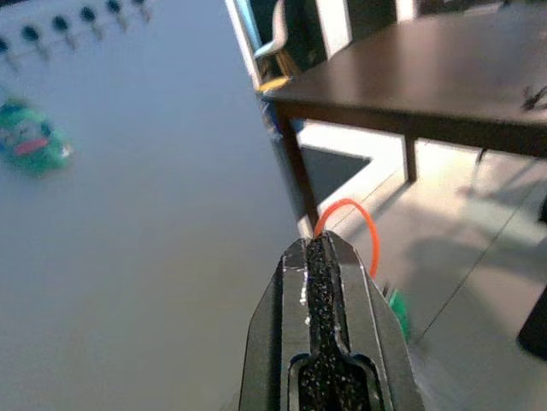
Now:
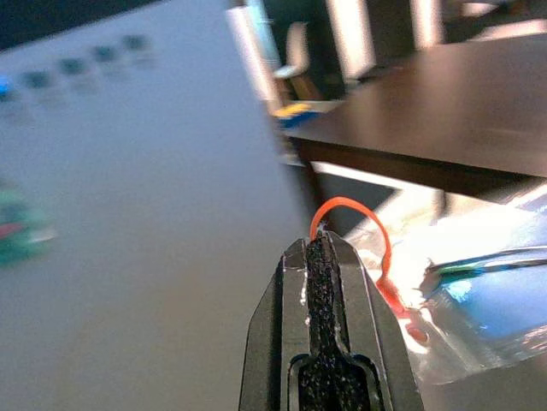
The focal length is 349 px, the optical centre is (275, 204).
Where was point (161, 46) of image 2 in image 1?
out of view
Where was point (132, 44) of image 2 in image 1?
out of view
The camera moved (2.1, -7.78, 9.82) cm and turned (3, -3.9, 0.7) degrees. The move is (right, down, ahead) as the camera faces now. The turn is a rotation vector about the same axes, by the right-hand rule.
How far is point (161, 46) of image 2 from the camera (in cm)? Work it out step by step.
Match in image 1: out of view, so can't triangulate
Depth ≈ 47.5 cm
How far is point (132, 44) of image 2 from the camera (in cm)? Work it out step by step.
Match in image 1: out of view, so can't triangulate
Depth ≈ 45.0 cm
